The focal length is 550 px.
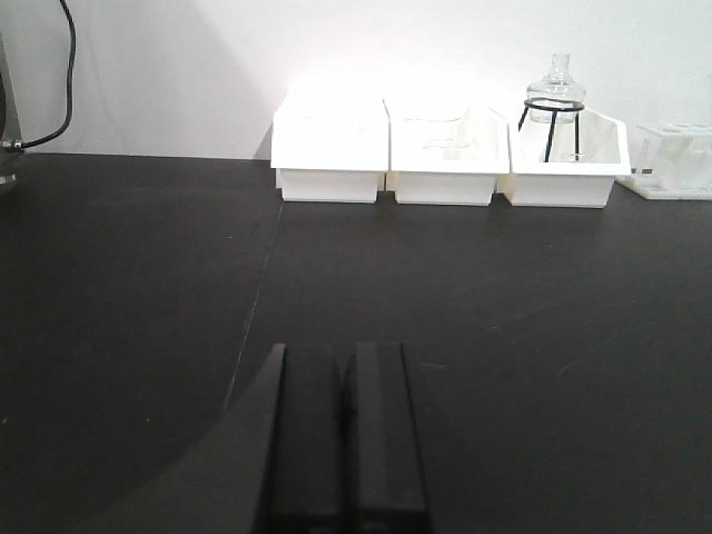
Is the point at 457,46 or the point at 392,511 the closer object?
the point at 392,511

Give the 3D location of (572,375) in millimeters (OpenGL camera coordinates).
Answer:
(171, -97, -406)

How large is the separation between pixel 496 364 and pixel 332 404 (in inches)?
13.69

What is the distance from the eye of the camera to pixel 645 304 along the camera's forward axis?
1.657 ft

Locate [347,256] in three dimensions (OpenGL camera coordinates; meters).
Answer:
(0.008, -0.014, -0.583)

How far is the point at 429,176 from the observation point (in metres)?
0.716

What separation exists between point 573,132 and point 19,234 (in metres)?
0.718

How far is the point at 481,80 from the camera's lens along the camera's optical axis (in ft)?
2.851

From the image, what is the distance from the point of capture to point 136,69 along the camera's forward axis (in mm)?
854

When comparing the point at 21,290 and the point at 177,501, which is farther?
the point at 21,290

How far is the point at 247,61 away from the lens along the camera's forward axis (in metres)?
0.852

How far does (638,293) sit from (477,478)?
1.710ft

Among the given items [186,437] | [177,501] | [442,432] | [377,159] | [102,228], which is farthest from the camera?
[377,159]

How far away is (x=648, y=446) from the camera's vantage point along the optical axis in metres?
0.342

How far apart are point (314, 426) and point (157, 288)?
44.6 cm

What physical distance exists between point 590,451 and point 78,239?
20.61 inches

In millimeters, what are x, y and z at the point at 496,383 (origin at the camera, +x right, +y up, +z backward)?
(113, -100, -396)

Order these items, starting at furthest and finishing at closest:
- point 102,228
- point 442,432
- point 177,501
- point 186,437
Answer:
point 102,228 → point 186,437 → point 442,432 → point 177,501

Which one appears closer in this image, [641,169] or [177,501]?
[177,501]

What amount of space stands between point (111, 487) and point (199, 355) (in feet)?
0.406

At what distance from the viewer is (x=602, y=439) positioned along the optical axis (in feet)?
1.138

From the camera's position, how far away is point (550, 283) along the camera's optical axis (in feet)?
1.766

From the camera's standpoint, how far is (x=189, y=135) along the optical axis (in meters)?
0.900
